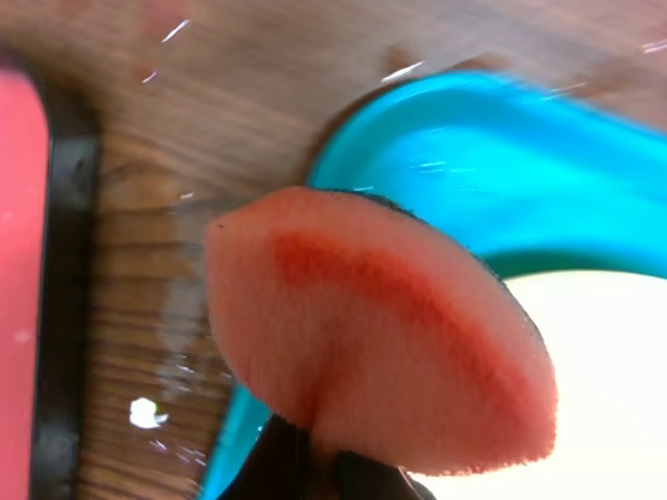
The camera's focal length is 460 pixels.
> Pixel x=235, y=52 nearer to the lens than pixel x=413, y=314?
No.
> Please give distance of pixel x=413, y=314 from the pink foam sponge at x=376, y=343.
It comes to 8 millimeters.
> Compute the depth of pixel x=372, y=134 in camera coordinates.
Roughly 145 millimeters from the viewpoint.
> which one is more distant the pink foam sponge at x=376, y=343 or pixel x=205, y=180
It's pixel x=205, y=180.
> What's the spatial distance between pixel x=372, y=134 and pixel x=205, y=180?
Straight line: 60 millimeters.
